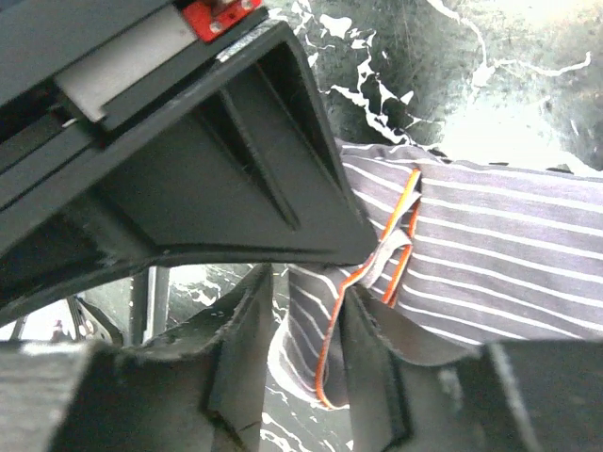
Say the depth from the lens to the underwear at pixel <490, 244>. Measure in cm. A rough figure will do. Around 13 cm.
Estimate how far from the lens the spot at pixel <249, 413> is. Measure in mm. Around 105 mm.
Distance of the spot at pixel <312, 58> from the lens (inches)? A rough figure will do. Around 6 in.
